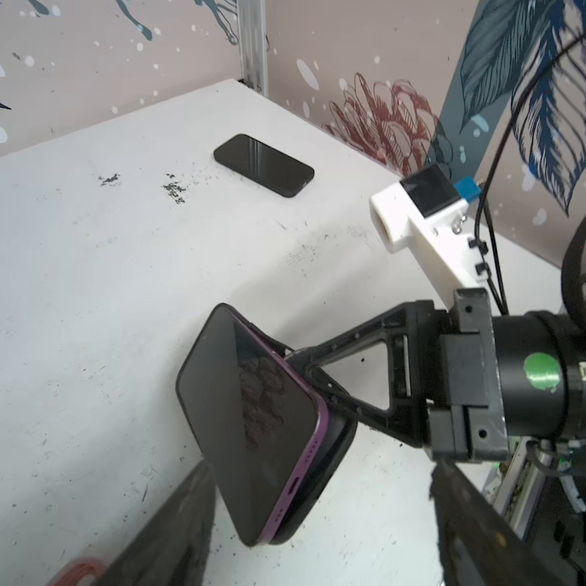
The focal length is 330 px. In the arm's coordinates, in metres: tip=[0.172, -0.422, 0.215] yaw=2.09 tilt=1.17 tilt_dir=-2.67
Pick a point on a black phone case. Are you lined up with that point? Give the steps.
Black phone case: at (338, 452)
Where the gripper would land if lowered vertically: (301, 518)
Offset right in the image ≈ 0.018 m
Offset up in the image ≈ 0.027 m
Image right, in the arm's axes = (cos(yaw), sin(yaw)) = (cos(2.09), sin(2.09)) = (-0.496, 0.868)
Image up, in the arm's axes = (-sin(yaw), cos(yaw)) = (-0.868, -0.496)
Move = offset right * image right + offset up * image up = 0.018 * (-0.496, 0.868) + 0.027 * (-0.868, -0.496) = (-0.032, 0.002) m
Goal = tip + move = (0.172, -0.422) + (-0.032, 0.002) = (0.140, -0.420) m
Distance to move = sqrt((-0.032)^2 + 0.002^2) = 0.032 m
Lined up (within 0.02 m)? 0.032 >= 0.02, so no
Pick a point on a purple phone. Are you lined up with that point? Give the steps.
Purple phone: at (246, 406)
Where the gripper would land if lowered vertically: (301, 518)
Offset right in the image ≈ -0.032 m
Offset up in the image ≈ 0.051 m
Image right, in the arm's axes = (cos(yaw), sin(yaw)) = (cos(2.09), sin(2.09)) = (-0.496, 0.868)
Image up, in the arm's axes = (-sin(yaw), cos(yaw)) = (-0.868, -0.496)
Move = offset right * image right + offset up * image up = -0.032 * (-0.496, 0.868) + 0.051 * (-0.868, -0.496) = (-0.028, -0.053) m
Goal = tip + move = (0.172, -0.422) + (-0.028, -0.053) = (0.144, -0.475) m
Distance to move = sqrt((-0.028)^2 + (-0.053)^2) = 0.060 m
Lined up (within 0.02 m)? 0.060 >= 0.02, so no
